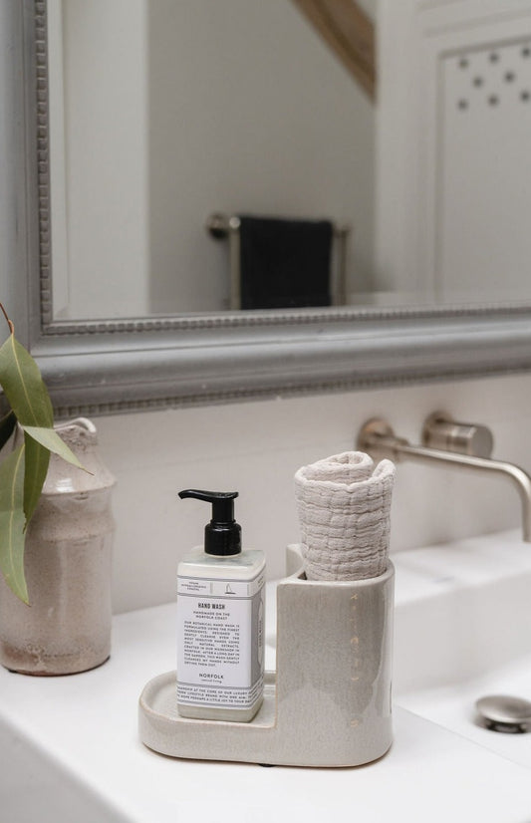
How far is the grey ceramic caddy at x=303, y=683 from me, looking through this camera?
a. 1.111 m b. 2.297 m c. 4.746 m
Answer: a. 1.111 m
How far is the textured waffle towel at x=345, y=516 from me, looking through this camera?
a. 2.157 m b. 0.558 m c. 0.284 m d. 1.097 m
Answer: d. 1.097 m
How far is the hand wash bottle at x=219, y=621 from me, looking through this camera?
a. 1.131 m b. 2.330 m
Answer: a. 1.131 m
How far is the black pump dispenser at x=219, y=522 from me, looking through this camera?
a. 2.426 m b. 5.079 m c. 1.159 m
Answer: c. 1.159 m
How far is the spot at pixel x=303, y=632 from me, looking through this camera?
a. 0.316 m b. 1.109 m c. 0.592 m
Answer: b. 1.109 m
How far is the spot at pixel x=315, y=550 from me, looking through this camera?
a. 1.117 m b. 1.779 m
Answer: a. 1.117 m
